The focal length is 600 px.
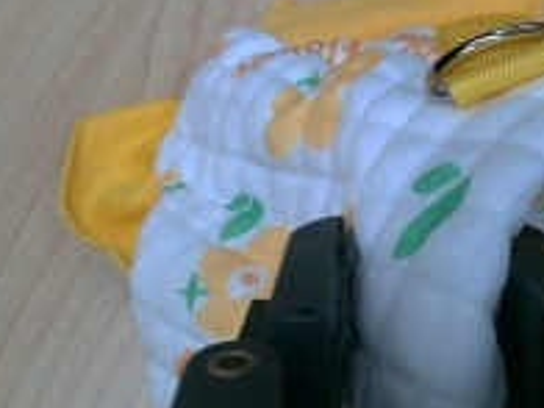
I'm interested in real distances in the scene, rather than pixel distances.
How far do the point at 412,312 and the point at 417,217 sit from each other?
1.5 centimetres

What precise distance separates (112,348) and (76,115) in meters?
0.07

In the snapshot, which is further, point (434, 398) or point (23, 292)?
point (23, 292)

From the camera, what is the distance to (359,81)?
0.12 meters

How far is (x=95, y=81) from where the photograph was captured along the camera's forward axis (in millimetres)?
203

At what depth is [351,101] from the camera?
11.6cm

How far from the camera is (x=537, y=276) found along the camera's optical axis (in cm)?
7.9

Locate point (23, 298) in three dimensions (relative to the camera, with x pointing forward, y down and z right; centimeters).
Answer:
(19.4, 2.9, -7.5)

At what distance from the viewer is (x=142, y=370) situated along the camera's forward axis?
0.18 m

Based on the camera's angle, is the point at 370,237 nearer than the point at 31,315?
Yes

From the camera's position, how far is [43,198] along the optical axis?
198mm

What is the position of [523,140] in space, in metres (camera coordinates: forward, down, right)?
(0.088, -0.010, 0.038)

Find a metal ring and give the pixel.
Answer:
[498, 51]

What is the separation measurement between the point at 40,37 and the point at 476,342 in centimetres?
18.0

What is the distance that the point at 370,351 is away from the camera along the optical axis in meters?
0.09

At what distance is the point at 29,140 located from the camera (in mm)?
203

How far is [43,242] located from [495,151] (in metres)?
0.15
